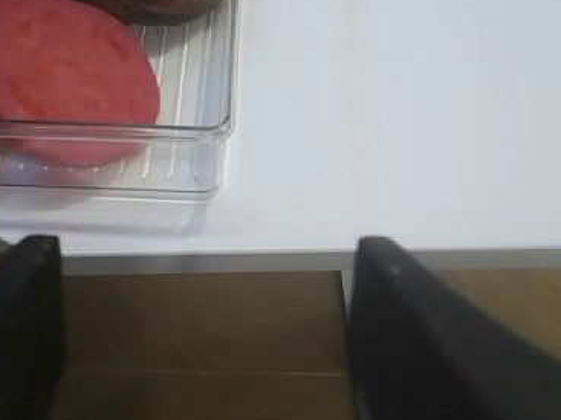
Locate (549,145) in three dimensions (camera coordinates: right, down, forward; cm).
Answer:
(12.0, -2.9, 34.7)

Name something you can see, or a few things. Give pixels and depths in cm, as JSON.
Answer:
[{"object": "counter", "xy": [451, 23], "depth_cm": 38.5}]

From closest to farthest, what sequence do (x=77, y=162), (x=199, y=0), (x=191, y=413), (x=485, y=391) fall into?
1. (x=485, y=391)
2. (x=77, y=162)
3. (x=199, y=0)
4. (x=191, y=413)

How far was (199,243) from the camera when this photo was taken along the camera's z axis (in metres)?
0.310

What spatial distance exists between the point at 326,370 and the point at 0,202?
2.898 ft

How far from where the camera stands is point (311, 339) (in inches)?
45.92

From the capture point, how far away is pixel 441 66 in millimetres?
370

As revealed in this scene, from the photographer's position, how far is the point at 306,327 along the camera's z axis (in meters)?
1.176

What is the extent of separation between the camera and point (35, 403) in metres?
0.108

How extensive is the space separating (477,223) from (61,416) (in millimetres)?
912

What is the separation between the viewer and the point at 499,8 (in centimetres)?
39.3

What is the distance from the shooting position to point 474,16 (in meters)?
0.389

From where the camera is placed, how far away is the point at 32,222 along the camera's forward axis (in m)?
0.311

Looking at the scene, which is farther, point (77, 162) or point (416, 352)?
point (77, 162)

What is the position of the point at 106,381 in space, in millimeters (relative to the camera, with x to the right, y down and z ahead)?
(-259, 253, 1120)

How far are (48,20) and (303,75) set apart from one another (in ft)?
0.407

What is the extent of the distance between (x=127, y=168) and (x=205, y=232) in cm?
4.7
